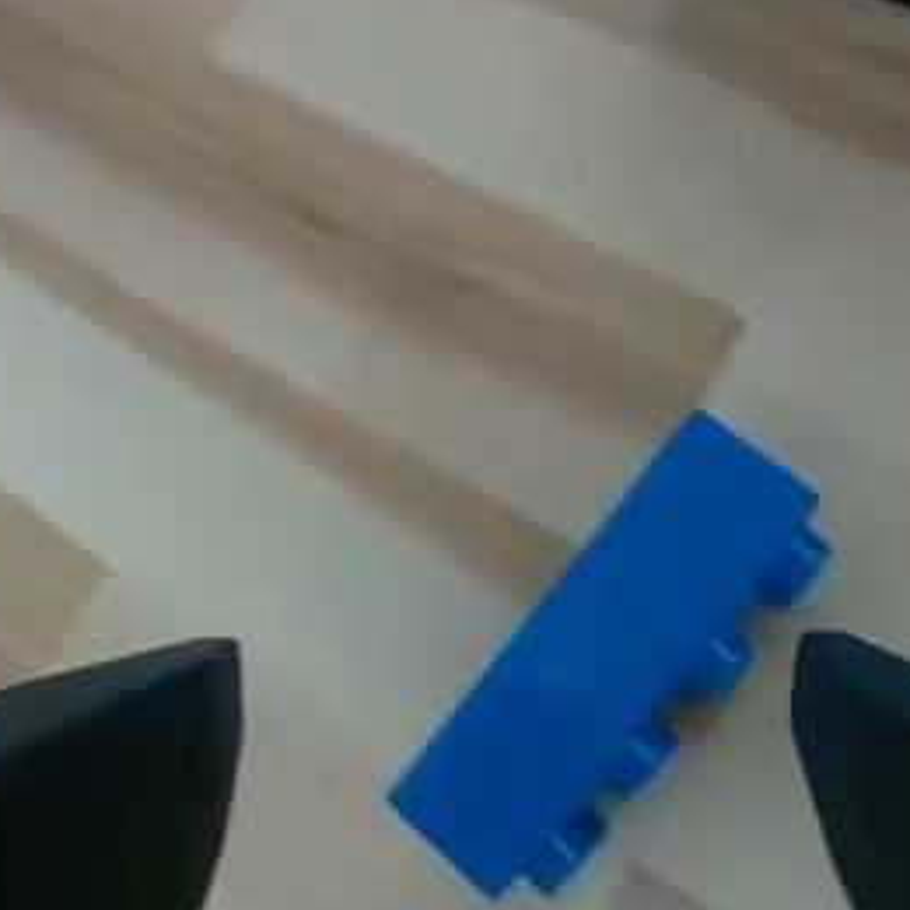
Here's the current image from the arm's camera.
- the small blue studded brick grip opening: 0.9 inches
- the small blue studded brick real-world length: 2.6 inches
